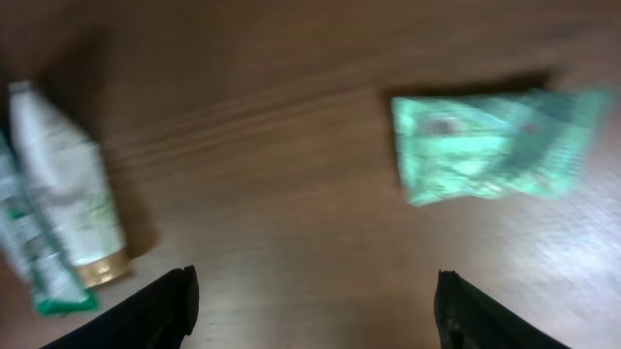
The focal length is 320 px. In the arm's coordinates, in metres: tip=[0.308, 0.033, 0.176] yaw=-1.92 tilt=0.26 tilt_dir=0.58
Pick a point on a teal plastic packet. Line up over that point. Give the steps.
Teal plastic packet: at (490, 145)
Where the gripper would land: (354, 157)
Gap right in the picture: about 0.095 m
Gap up in the picture: about 0.021 m
Picture right, in the arm's axes = (cos(yaw), sin(yaw)) = (cos(-1.92), sin(-1.92)) = (-0.342, -0.940)
Picture up, in the arm's axes = (-sin(yaw), cos(yaw)) = (0.940, -0.342)
Move = gap right * picture right + gap up * picture up = 0.095 * (-0.342, -0.940) + 0.021 * (0.940, -0.342) = (-0.013, -0.096) m
Target = tip + move = (0.308, 0.033) + (-0.013, -0.096) = (0.295, -0.063) m
Length of the move = sqrt((-0.013)^2 + (-0.096)^2) = 0.097 m
Lined up before moving (within 0.02 m)? 0.097 >= 0.02, so no
